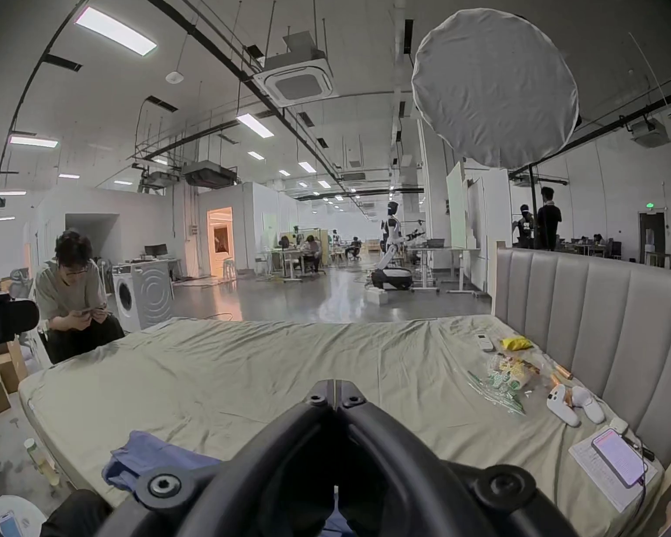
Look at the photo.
depth from camera for point (338,121)
(a) 727cm
(b) 1063cm
(c) 1556cm
(a)

depth from camera for point (237,174)
(a) 268cm
(b) 774cm
(c) 456cm
(b)

depth from camera for point (212,431)
(a) 45cm
(b) 22cm
(a)

depth from camera for point (315,296)
(a) 304cm
(b) 845cm
(c) 427cm
(d) 601cm
(c)

depth from camera for point (487,186)
(a) 586cm
(b) 288cm
(c) 142cm
(b)

depth from camera for point (167,147)
(a) 125cm
(b) 499cm
(c) 250cm
(d) 996cm
(b)

Tell me the distance from the viewpoint to point (140,389).
(a) 14cm
(b) 28cm
(c) 118cm
(d) 57cm
(d)

how far point (140,389) from point (167,147)
(a) 675cm
(b) 352cm
(a)

